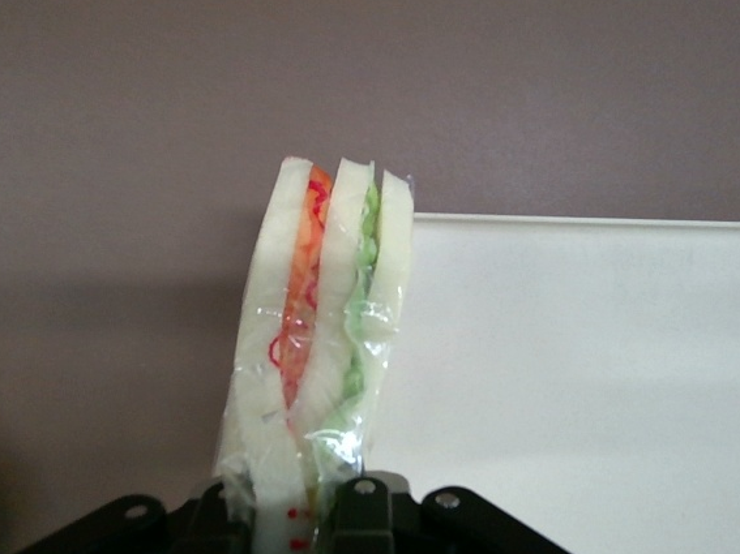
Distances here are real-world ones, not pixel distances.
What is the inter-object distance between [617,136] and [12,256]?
0.373 metres

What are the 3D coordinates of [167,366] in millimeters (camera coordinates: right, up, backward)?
(-125, -56, -314)

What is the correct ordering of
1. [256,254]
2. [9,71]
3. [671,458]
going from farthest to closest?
[671,458]
[9,71]
[256,254]

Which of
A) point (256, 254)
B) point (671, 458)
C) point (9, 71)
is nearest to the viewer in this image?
point (256, 254)

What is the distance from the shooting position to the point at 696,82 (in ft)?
0.995

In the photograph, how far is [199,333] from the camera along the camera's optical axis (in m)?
0.312

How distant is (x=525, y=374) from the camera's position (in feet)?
1.038

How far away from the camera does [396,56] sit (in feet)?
0.983

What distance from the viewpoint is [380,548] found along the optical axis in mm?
88

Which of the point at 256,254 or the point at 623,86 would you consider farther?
the point at 623,86

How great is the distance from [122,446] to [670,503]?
35.6 centimetres

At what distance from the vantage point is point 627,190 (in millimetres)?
309

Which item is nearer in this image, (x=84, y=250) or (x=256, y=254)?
(x=256, y=254)

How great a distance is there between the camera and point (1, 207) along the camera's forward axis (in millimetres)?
302

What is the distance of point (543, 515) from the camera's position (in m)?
0.325

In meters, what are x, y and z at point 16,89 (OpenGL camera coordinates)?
(-0.206, 0.109, -0.297)

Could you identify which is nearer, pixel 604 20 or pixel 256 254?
pixel 256 254

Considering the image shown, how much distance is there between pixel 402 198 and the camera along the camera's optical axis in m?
0.180

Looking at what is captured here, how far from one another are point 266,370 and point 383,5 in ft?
0.821

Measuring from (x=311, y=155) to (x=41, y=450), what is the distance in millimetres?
250

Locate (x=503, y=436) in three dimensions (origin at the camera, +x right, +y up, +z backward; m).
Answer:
(0.085, -0.101, -0.320)

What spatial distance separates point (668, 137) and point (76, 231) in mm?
364

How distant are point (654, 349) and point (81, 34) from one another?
15.56 inches
